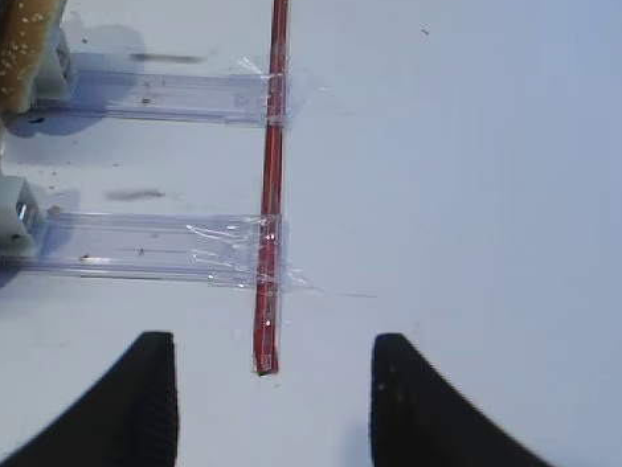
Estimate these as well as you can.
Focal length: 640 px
pixel of the red stick: <275, 143>
estimated depth of the surface at <612, 429> (m): 0.298
nearest pick (the surface at <37, 188>, the surface at <537, 17>): surface at <37, 188>
